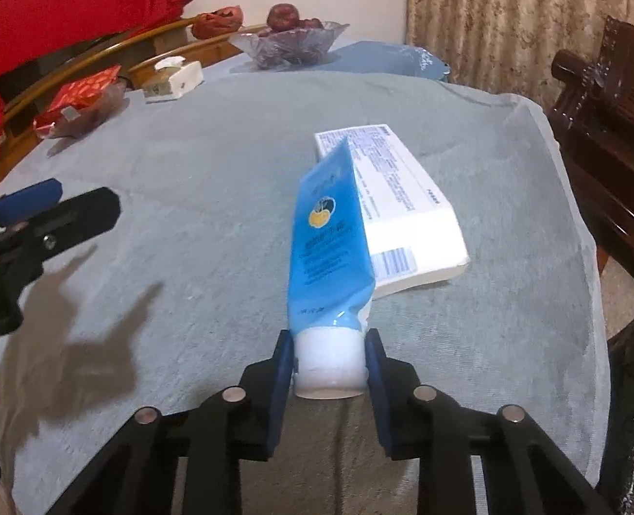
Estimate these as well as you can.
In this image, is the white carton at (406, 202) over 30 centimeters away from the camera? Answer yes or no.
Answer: No.
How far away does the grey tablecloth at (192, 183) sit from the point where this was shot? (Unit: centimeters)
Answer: ~24.3 centimeters.
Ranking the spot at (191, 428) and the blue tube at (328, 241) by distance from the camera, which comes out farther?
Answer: The blue tube at (328, 241).
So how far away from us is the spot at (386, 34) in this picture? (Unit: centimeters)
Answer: ~182.7 centimeters.
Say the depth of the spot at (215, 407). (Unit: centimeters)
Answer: ~7.1 centimeters.
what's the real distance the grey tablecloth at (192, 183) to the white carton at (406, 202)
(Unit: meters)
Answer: ~0.187 meters.
